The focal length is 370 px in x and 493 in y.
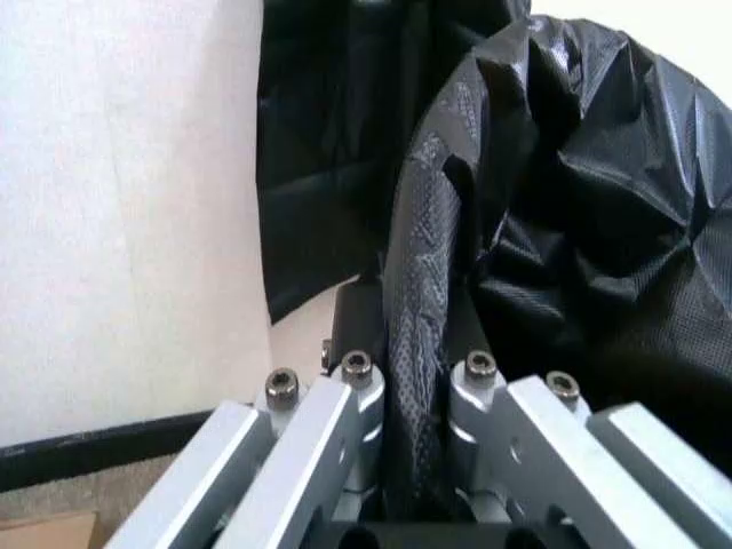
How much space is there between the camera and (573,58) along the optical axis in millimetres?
142

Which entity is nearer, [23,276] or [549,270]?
[549,270]

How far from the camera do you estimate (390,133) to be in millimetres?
418

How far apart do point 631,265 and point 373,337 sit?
12.8 cm

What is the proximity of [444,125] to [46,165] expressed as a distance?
1.246ft

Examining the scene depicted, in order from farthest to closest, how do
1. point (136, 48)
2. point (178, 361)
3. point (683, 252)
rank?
point (178, 361) > point (136, 48) > point (683, 252)

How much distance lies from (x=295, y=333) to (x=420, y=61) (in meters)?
0.294

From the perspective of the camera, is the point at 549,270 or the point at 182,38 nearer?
the point at 549,270

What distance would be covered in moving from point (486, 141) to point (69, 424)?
0.536 meters

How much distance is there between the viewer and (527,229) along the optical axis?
158 mm

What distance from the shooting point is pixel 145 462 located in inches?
19.54

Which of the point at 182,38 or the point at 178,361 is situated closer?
the point at 182,38

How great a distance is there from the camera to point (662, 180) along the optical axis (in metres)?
0.152

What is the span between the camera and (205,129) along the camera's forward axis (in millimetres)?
360

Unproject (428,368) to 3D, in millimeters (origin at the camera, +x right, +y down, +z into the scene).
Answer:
(16, 17, 93)

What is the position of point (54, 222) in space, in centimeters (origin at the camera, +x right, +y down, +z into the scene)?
(-29.6, -4.0, 35.1)

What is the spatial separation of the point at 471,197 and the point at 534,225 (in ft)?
0.181

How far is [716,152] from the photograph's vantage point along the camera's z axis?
0.156 metres

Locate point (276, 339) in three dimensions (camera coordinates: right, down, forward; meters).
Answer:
(-0.116, 0.062, 0.494)

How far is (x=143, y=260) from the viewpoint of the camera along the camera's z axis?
15.43 inches

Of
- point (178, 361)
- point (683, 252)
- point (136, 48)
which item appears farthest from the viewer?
point (178, 361)

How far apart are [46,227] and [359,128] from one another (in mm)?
314

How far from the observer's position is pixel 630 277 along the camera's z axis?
0.159 metres
